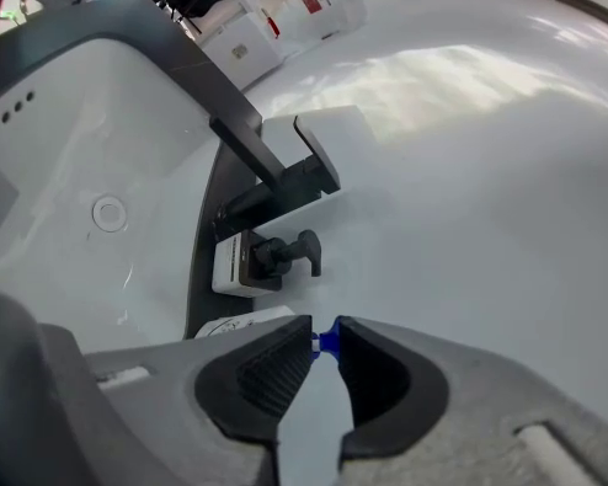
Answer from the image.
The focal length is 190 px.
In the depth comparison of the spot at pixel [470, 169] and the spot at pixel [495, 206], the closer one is the spot at pixel [495, 206].
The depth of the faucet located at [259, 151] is 19.6 cm.
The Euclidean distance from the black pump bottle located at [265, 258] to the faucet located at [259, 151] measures 12.4 cm.
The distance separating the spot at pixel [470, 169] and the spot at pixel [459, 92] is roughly 18.2 cm.
